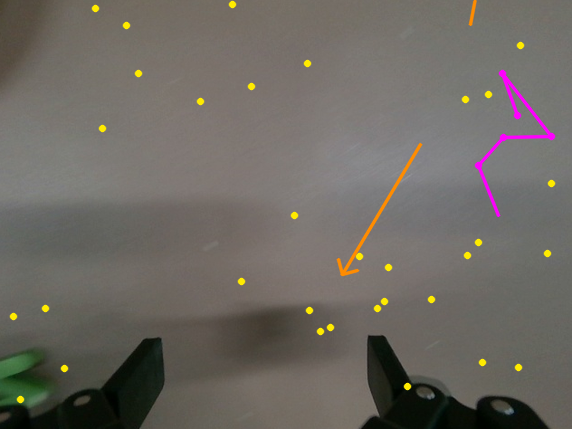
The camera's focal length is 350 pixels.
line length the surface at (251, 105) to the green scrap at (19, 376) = 200 mm
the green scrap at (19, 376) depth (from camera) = 194 mm
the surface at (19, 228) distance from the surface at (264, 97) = 154 mm
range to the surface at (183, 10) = 195 mm
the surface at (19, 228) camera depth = 192 mm
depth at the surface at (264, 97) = 201 mm
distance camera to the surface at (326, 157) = 206 mm
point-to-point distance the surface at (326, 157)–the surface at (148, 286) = 127 mm
